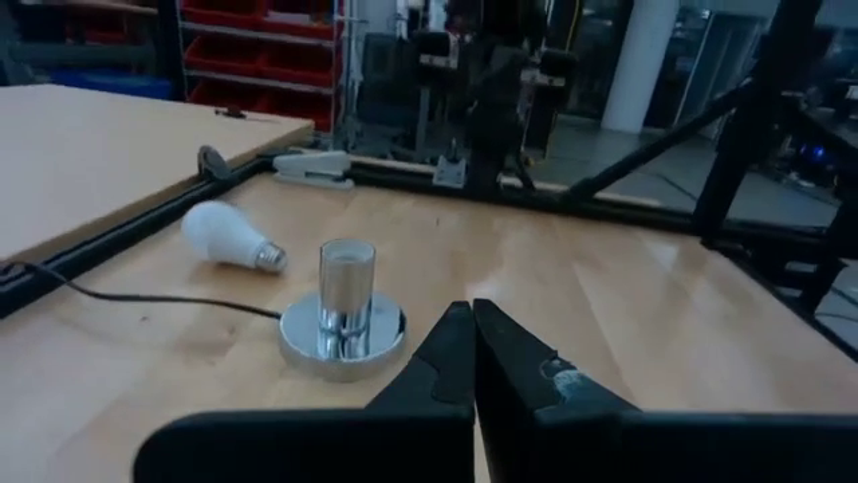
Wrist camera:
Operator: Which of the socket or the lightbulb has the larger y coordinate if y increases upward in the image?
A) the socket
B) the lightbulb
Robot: B
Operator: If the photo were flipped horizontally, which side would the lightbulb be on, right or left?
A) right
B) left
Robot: A
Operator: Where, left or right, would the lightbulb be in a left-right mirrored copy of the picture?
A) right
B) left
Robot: A
